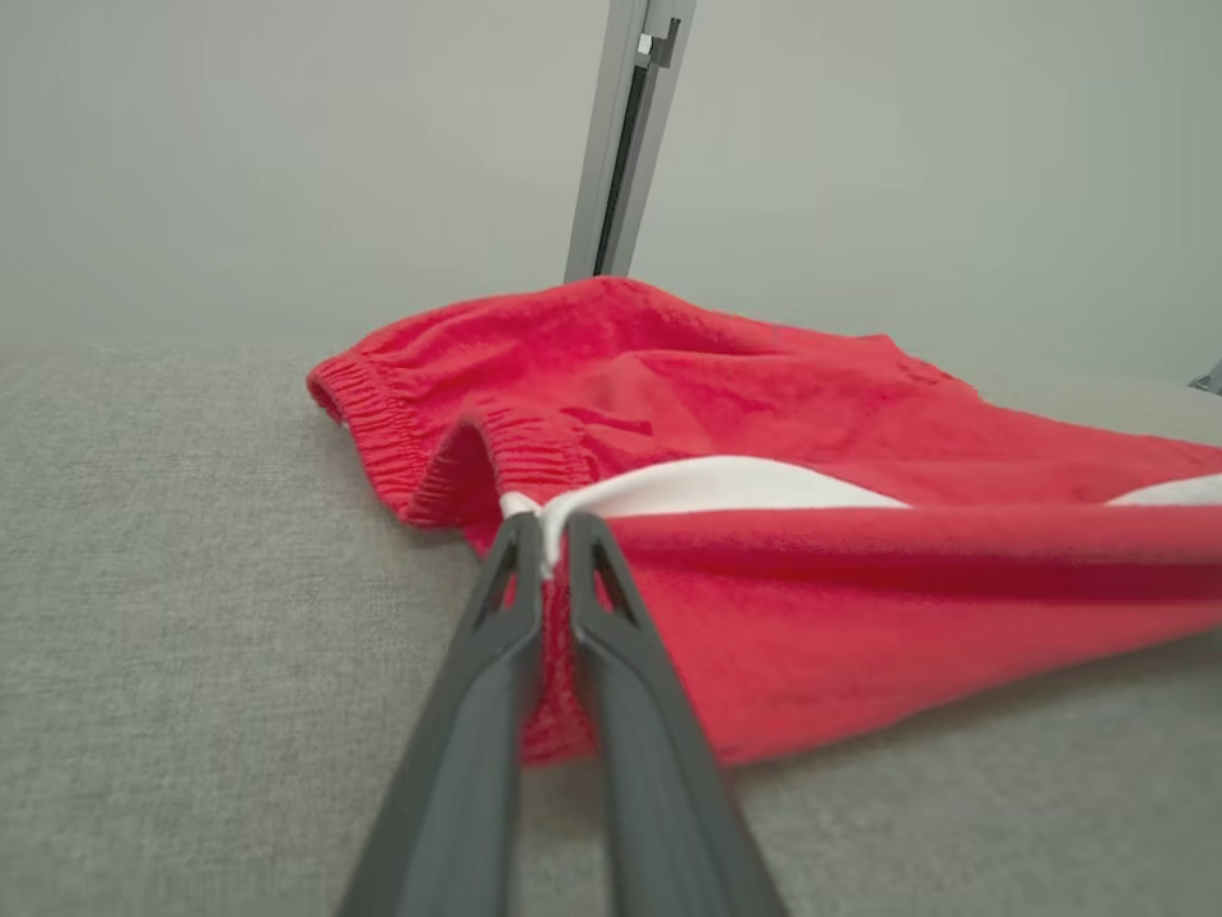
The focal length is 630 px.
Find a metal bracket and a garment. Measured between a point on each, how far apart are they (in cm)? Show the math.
Metal bracket: pixel (618, 192), depth ≈ 59.5 cm
Garment: pixel (719, 415), depth ≈ 22.8 cm
Gap across the image ≈ 25.5 cm
Depth gap = 59.5 - 22.8 = 36.7 cm
Straight-line distance = √(gap across the image² + depth gap²) = √(25.5² + 36.7²) = 44.7 cm
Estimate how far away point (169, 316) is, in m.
0.56
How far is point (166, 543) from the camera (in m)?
0.17
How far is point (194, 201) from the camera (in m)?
0.51
